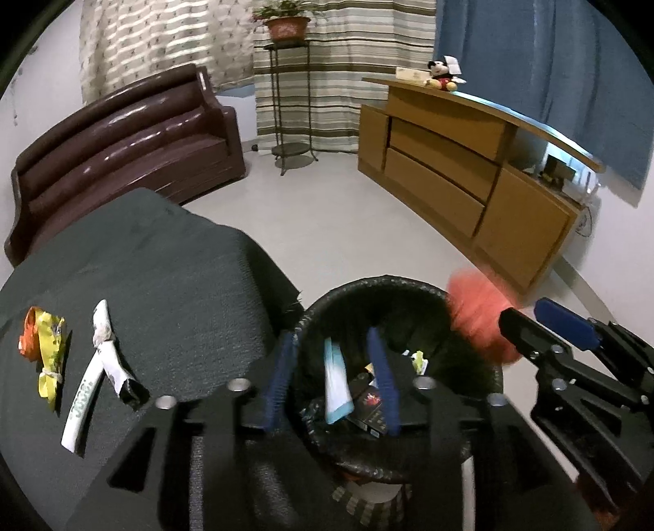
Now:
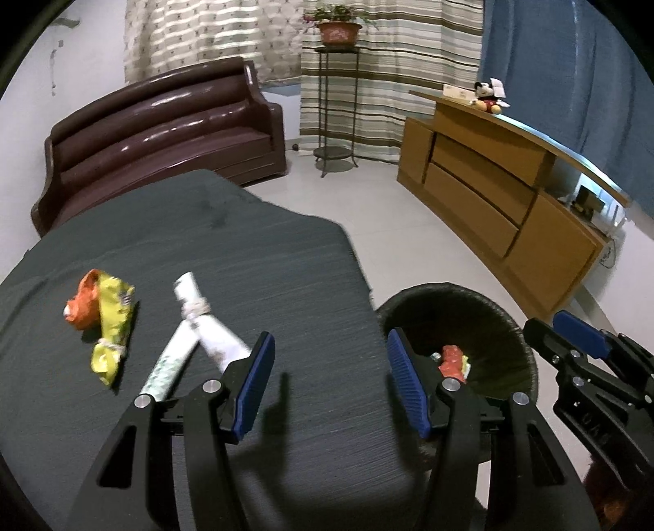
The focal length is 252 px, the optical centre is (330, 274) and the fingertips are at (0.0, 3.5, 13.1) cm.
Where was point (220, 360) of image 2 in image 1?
[114, 383]
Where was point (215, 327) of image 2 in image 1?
[110, 353]
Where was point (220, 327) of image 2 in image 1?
[114, 354]
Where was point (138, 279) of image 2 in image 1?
[72, 309]
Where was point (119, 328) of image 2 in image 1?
[54, 357]
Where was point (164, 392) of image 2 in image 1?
[82, 412]
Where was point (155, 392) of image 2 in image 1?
[76, 413]
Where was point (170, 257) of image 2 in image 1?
[98, 284]
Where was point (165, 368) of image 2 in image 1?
[82, 391]
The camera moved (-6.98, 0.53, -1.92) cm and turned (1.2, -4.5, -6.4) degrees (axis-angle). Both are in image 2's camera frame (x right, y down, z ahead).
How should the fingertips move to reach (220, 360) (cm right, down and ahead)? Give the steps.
Same point in image 1: (114, 383)
Lens distortion: too large to triangulate
Depth ≈ 13.1 cm
Right of the camera ≈ -6.5 cm
Down from the camera ≈ 5.0 cm
From the fingertips = (right, down, depth) - fingertips = (-6.5, 5.0, 13.1) - (0.0, 3.5, 13.1) = (-6.5, 1.5, 0.0) cm
Between the fingers? no
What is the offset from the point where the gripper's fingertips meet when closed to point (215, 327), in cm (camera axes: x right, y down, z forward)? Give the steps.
Same point in image 1: (110, 353)
Lens distortion: too large to triangulate
Depth ≈ 14.3 cm
Right of the camera ≈ -7.2 cm
Down from the camera ≈ 3.3 cm
From the fingertips = (right, down, depth) - fingertips = (-7.2, 3.3, 14.3) - (0.0, 3.5, 13.1) = (-7.2, -0.2, 1.2) cm
Between the fingers? no
